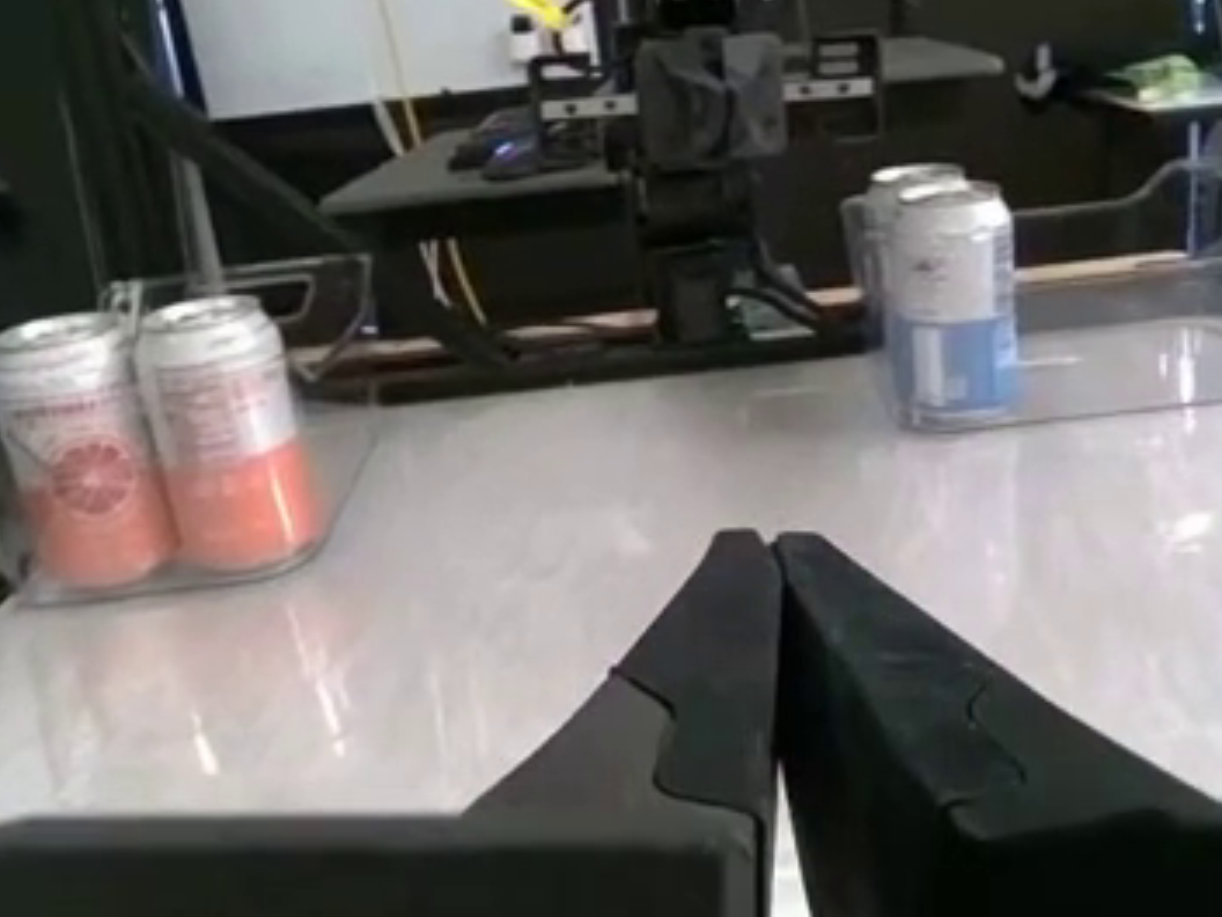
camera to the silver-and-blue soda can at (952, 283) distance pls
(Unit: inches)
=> 23.6 inches or so.
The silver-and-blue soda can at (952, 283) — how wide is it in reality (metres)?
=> Around 0.068 metres across.
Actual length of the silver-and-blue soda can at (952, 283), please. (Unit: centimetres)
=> I make the silver-and-blue soda can at (952, 283) about 12.8 centimetres.
